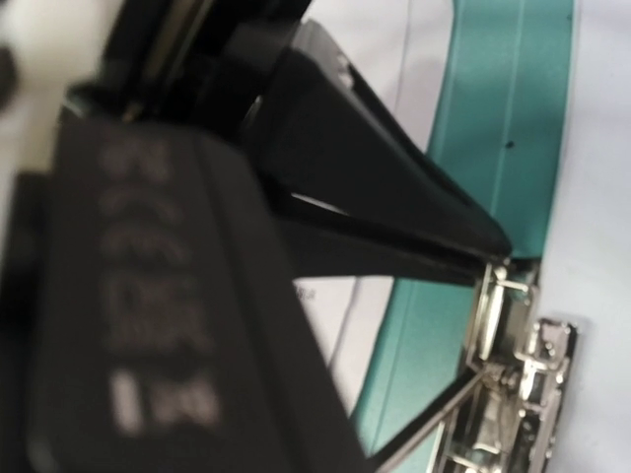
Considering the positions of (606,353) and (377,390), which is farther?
(377,390)

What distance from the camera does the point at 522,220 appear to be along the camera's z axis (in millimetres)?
131

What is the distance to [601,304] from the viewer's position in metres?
0.112

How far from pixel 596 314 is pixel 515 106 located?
65 millimetres

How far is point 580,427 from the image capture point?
108mm

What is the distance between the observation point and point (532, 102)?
0.136m

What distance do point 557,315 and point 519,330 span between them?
11 millimetres

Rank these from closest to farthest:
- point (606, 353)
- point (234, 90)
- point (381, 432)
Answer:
point (234, 90)
point (606, 353)
point (381, 432)

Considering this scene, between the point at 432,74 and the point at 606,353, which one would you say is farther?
the point at 432,74

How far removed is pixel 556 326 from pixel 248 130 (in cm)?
9.0

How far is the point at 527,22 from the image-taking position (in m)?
0.141

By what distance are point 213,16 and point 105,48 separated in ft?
0.066

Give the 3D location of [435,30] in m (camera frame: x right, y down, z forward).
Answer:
(0.042, -0.070, 0.161)

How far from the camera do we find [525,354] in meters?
0.121

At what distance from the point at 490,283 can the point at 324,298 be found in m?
0.063

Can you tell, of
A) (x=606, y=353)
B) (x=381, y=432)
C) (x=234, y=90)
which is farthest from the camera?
(x=381, y=432)

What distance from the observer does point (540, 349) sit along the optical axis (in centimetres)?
11.8

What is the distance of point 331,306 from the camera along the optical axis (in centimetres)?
17.0

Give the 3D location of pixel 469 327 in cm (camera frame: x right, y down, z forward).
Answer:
(4.2, 2.5, 12.8)

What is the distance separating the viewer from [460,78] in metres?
0.153

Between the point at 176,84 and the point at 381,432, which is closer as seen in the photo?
the point at 176,84

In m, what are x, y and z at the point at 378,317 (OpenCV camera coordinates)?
(0.021, 0.028, 0.159)
